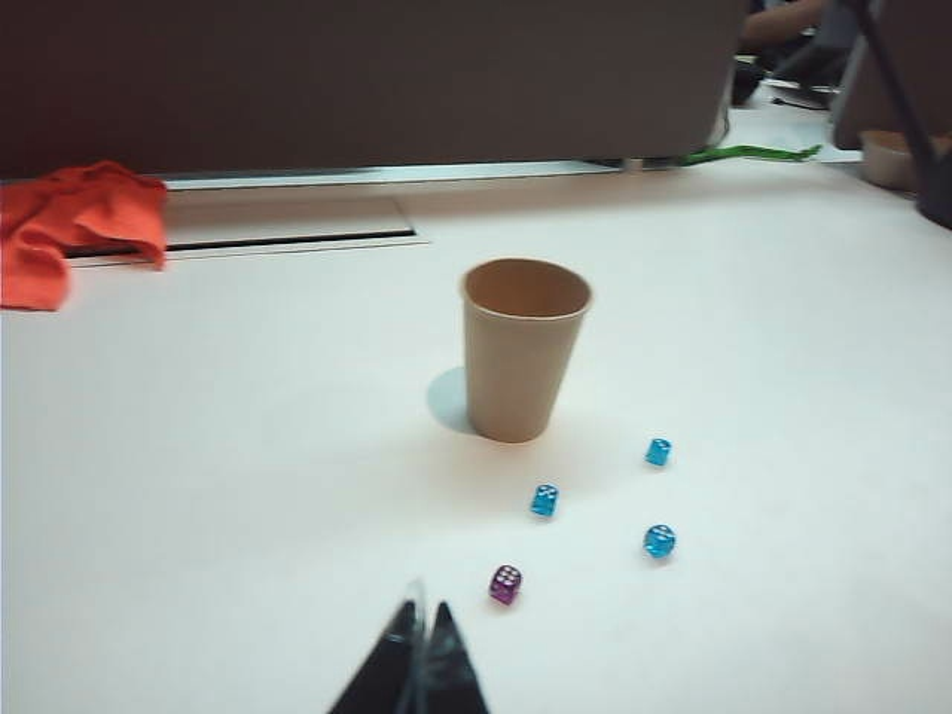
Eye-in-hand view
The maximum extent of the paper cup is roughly 0.110 meters.
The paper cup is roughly 0.061 meters across.
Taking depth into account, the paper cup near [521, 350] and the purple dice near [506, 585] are 0.121 meters apart.
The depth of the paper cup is 0.362 meters.
